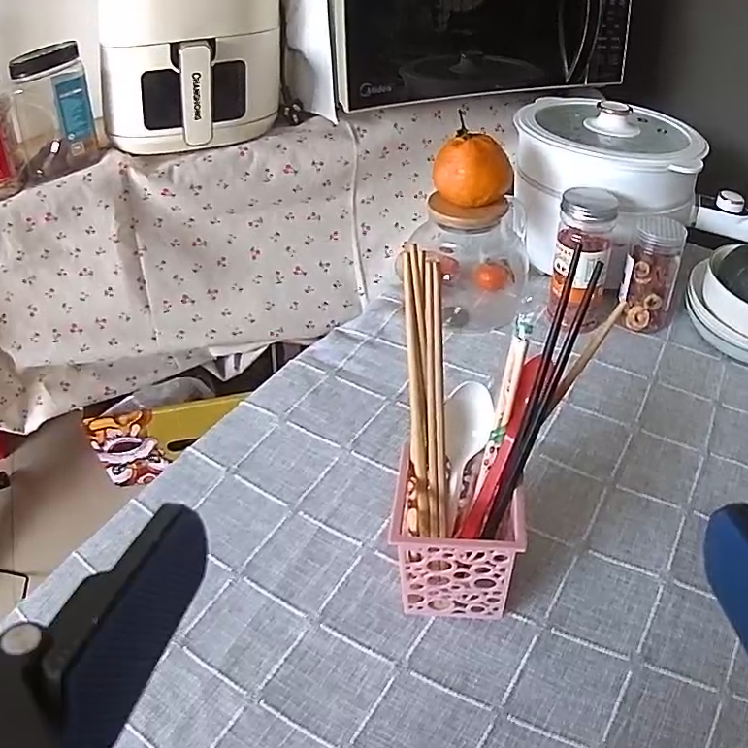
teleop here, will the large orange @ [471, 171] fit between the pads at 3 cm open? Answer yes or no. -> no
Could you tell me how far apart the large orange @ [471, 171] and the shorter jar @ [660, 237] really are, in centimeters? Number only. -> 20
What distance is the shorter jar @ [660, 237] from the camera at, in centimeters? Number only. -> 57
